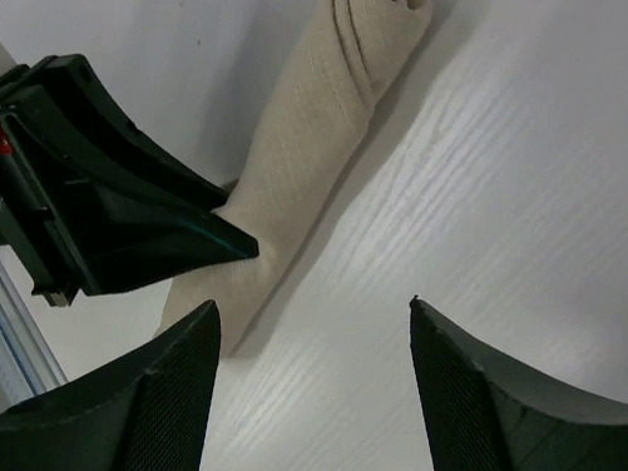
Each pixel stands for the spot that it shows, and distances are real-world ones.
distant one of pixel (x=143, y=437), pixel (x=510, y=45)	pixel (x=510, y=45)
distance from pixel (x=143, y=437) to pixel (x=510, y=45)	18.2 cm
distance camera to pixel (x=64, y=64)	22.1 cm
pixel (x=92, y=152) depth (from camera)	21.4 cm
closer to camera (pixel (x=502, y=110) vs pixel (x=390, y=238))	pixel (x=502, y=110)
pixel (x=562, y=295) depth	18.6 cm
